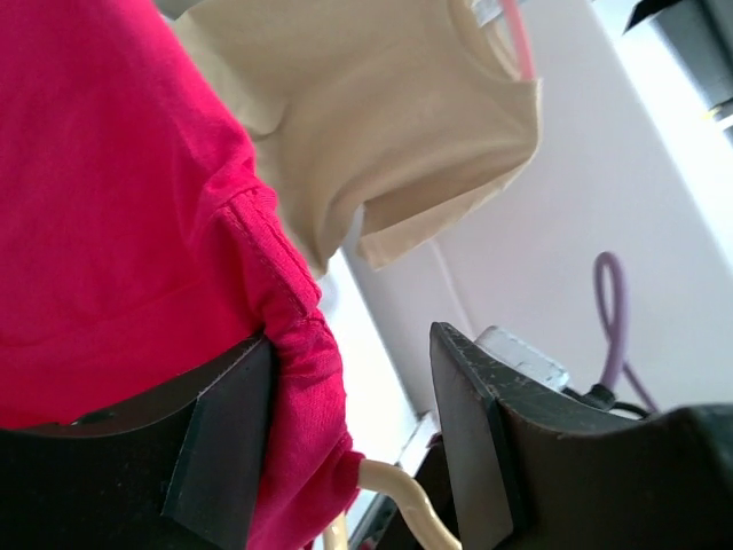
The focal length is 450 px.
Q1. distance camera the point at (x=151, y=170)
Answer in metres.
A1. The depth is 0.143 m.

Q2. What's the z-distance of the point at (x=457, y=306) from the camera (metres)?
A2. Approximately 0.803 m.

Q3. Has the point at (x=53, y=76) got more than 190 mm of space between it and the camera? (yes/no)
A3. No

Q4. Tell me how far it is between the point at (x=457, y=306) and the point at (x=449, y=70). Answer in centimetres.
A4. Close to 39.5 cm.

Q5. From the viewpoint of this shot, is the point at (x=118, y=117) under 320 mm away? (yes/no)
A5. Yes

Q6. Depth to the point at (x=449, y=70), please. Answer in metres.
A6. About 0.568 m from the camera.

